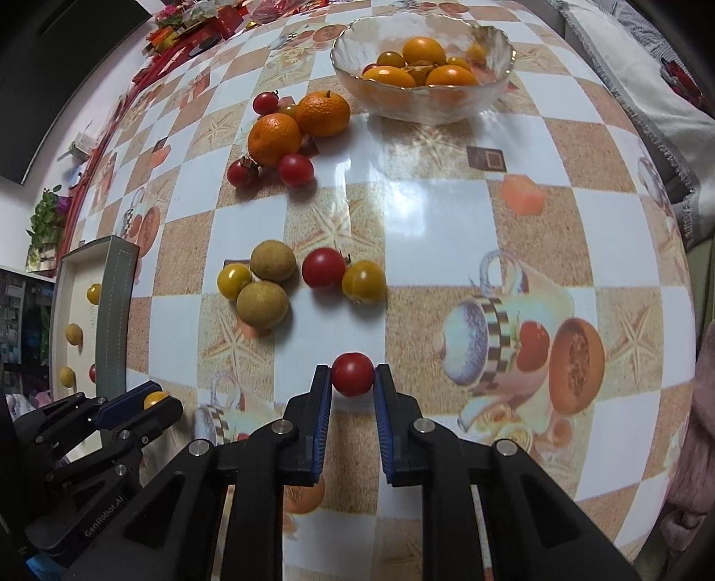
- camera depth of the yellow tomato @ <234, 281> (millimeters): 146
- camera depth of the red cherry tomato @ <353, 373> (millimeters): 113
- camera depth of the surface at <490, 367> (millimeters): 122
- camera depth of the surface at <321, 222> (millimeters): 157
- camera depth of the surface at <532, 137> (millimeters): 131
- camera depth of the surface at <120, 279> (millimeters): 182
- the red cherry tomato @ <353, 373>–the yellow tomato @ <234, 281> distance (millimeters): 86
